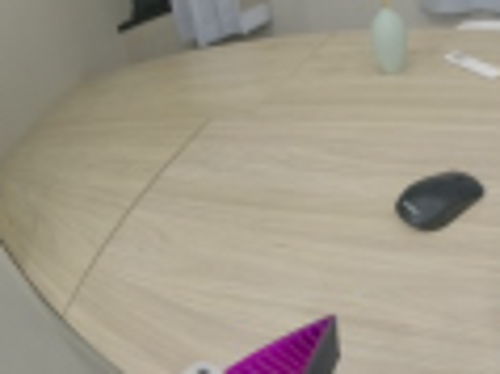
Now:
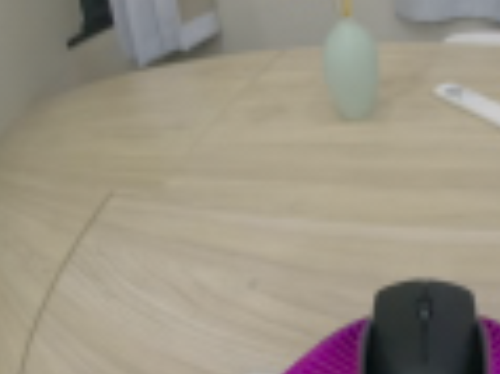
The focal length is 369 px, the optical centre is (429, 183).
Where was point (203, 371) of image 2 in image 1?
[293, 193]
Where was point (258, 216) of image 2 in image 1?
[329, 122]
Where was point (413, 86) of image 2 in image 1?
[431, 55]
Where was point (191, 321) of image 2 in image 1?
[285, 172]
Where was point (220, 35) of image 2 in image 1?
[271, 22]
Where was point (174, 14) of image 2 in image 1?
[233, 3]
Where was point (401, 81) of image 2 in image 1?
[422, 52]
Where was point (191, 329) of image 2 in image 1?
[285, 175]
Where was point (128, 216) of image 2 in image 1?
[227, 129]
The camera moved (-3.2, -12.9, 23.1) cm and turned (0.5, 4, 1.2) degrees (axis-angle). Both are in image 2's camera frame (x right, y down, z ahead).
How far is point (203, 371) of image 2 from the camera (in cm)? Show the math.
Same point in image 1: (293, 193)
Lens distortion: too large to triangulate
Depth by eye ≈ 22.1 cm
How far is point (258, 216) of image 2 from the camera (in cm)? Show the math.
Same point in image 1: (329, 122)
Lens distortion: too large to triangulate
Depth by eye ≈ 35.6 cm
